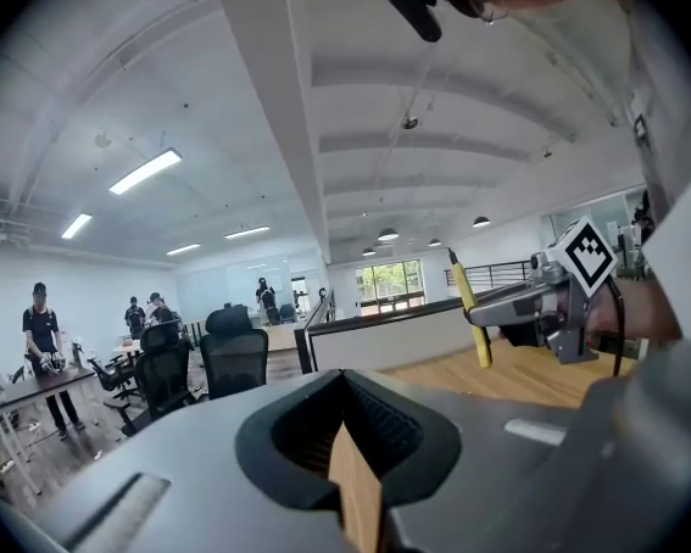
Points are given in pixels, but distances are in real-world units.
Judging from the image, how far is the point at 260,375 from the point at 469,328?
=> 1.317 m
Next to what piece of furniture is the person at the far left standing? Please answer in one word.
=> Table
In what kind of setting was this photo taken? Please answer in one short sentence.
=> The photo was taken in a spacious indoor workspace resembling an office.
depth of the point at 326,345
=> 0.869 m
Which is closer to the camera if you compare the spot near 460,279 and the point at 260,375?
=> the spot near 460,279
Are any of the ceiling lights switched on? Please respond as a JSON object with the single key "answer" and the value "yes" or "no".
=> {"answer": "yes"}
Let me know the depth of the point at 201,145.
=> 2.196 m
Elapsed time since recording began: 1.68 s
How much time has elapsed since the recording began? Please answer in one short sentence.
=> The elapsed time since the recording began is 1.68 s.
